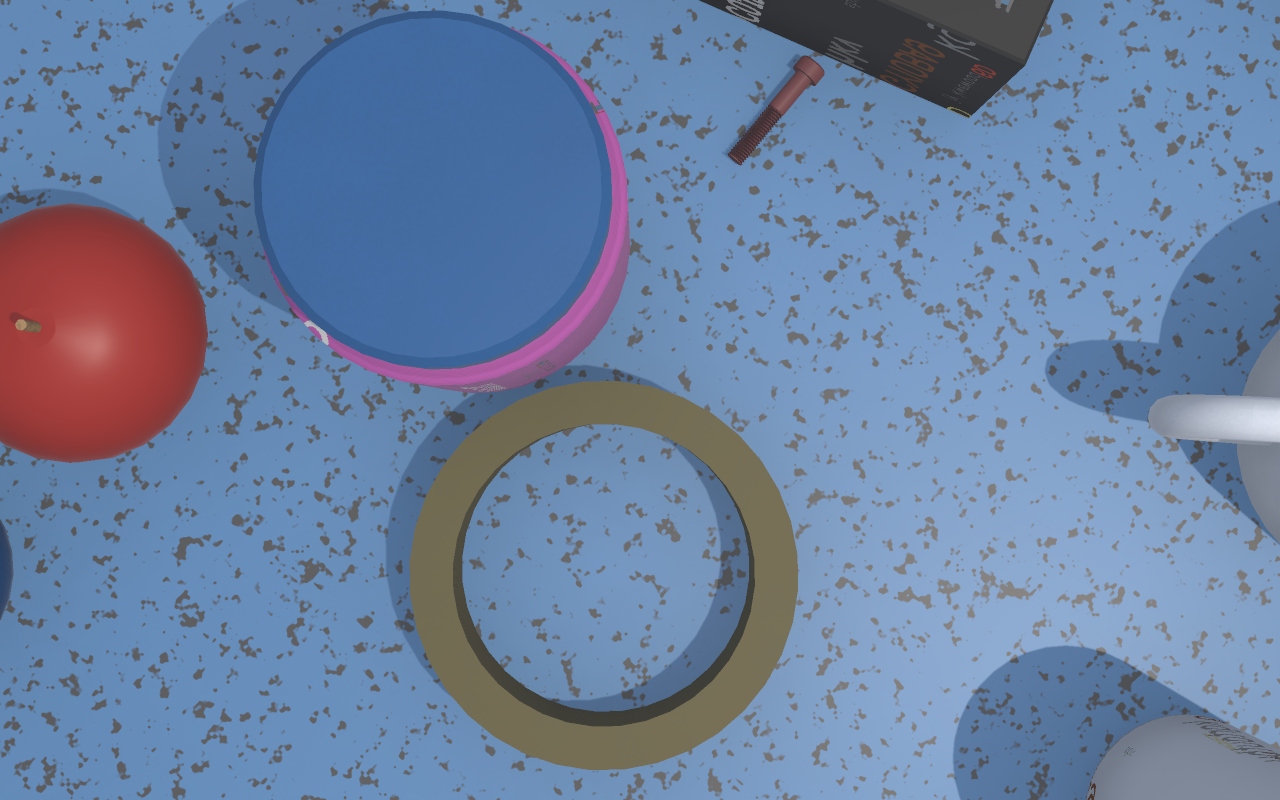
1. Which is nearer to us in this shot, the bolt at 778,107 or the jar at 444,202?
The jar
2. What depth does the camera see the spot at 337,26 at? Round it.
Roughly 48 cm
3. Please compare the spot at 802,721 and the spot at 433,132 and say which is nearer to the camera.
The spot at 433,132
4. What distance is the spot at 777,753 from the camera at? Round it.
Roughly 48 cm
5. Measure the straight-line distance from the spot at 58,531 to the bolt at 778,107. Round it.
Roughly 22 cm
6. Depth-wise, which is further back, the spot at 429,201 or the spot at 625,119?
The spot at 625,119
